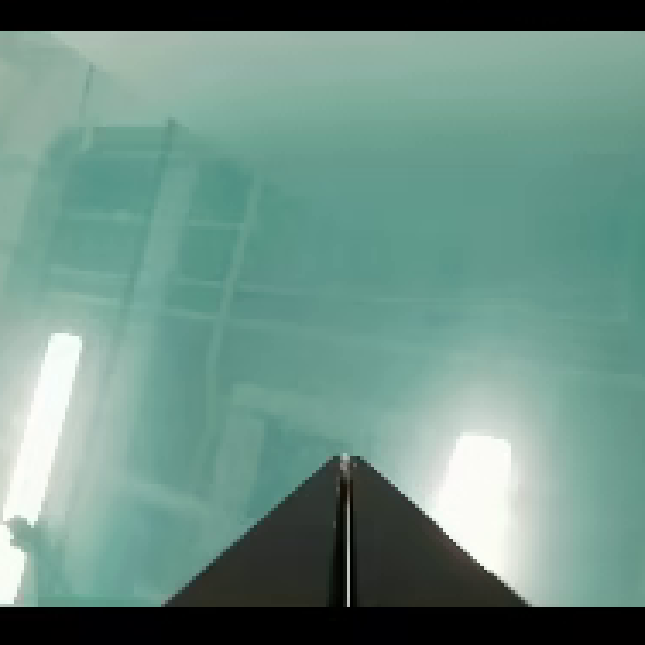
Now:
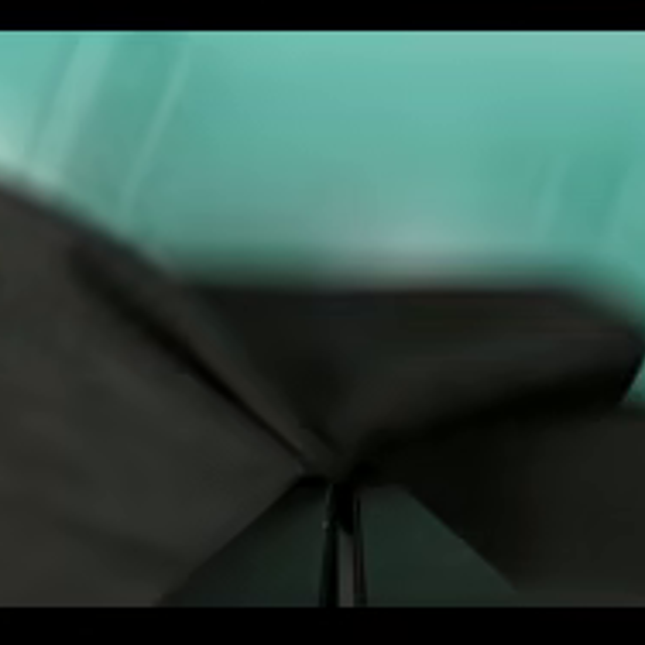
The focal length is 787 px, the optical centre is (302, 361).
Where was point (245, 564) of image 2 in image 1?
on the gripper
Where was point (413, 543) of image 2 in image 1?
on the gripper
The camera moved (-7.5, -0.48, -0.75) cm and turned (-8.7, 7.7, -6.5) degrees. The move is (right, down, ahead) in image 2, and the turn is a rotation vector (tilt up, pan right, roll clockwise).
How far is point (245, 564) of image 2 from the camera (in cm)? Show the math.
Match in image 1: it moves with the camera, so can't triangulate
Depth ≈ 11.7 cm
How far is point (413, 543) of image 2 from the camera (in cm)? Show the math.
Match in image 1: it moves with the camera, so can't triangulate
Depth ≈ 12.3 cm
